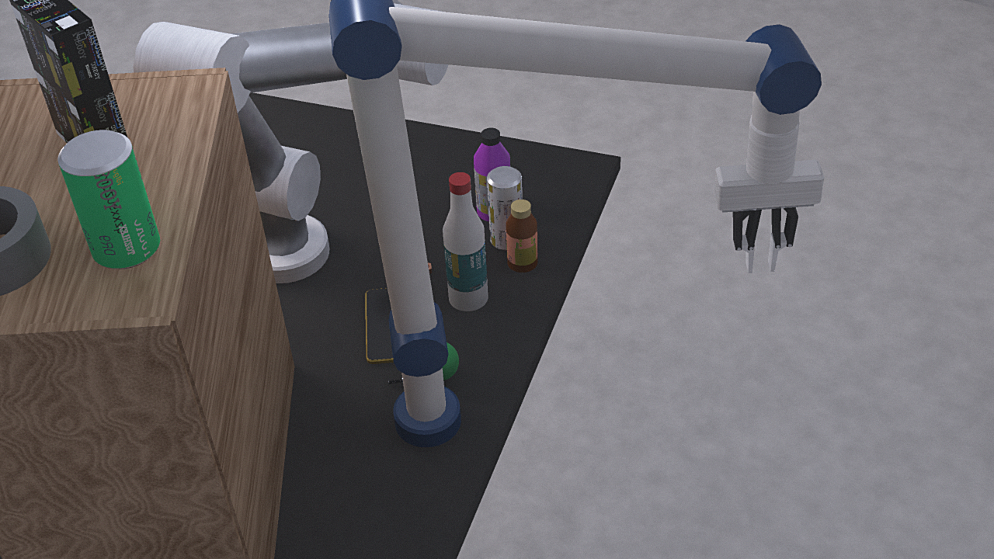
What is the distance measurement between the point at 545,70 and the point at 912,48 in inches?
106.93

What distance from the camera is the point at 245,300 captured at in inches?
56.25

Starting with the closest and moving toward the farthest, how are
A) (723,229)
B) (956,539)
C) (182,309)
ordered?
(182,309) < (956,539) < (723,229)

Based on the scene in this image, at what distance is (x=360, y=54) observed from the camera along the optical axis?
1.21m

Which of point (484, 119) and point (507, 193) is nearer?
point (507, 193)

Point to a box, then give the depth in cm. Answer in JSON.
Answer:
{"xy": [68, 67], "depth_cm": 118.1}

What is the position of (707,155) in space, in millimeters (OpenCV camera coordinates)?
(576, -340, 3313)

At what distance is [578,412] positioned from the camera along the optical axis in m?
2.67

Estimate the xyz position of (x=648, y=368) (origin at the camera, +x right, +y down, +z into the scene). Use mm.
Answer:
(346, 203, 2755)

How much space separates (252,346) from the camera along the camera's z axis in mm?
1455

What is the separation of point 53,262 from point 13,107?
0.29 m

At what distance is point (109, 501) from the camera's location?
1276 mm

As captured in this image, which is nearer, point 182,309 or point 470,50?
point 182,309

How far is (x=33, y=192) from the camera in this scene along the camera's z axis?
1249mm

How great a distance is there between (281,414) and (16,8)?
2.117ft

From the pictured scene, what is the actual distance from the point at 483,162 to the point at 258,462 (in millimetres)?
654

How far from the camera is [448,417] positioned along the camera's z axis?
1625 millimetres

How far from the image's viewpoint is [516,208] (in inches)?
71.25
